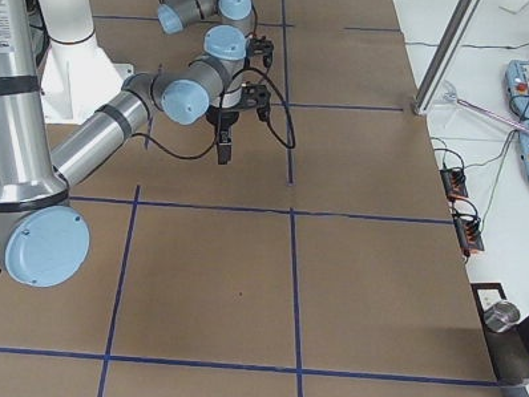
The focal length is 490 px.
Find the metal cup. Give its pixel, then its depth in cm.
(499, 316), 108.6 cm
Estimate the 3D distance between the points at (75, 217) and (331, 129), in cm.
94.8
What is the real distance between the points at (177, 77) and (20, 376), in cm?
67.2
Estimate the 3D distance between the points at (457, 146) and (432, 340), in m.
0.727
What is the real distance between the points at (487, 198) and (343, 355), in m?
0.709
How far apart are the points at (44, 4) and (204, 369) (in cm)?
94.1
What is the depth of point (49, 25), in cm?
124.7
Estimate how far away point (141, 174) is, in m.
1.308
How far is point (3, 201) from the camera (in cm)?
64.1
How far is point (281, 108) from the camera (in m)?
1.459
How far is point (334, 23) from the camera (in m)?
1.709
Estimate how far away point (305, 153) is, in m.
1.357
